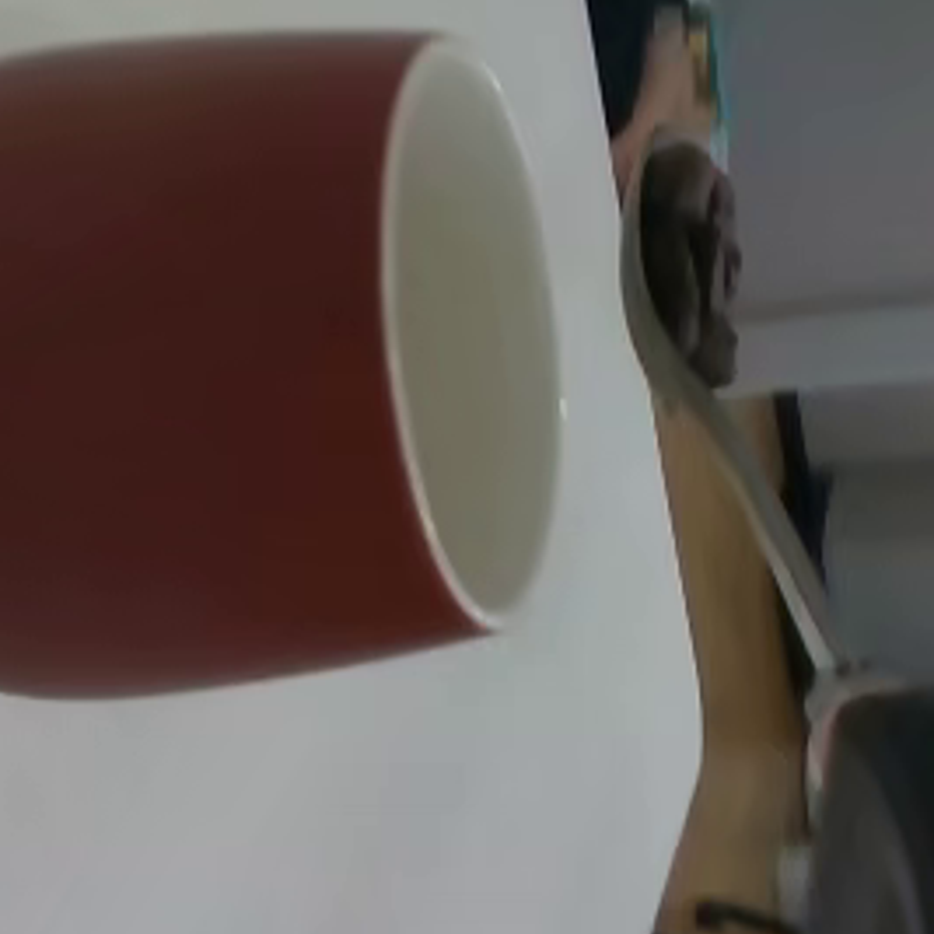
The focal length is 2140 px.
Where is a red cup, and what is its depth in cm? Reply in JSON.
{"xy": [173, 327], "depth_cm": 25.9}
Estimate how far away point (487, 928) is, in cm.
57.1
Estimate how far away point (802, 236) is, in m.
1.47
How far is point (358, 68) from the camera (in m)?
0.27
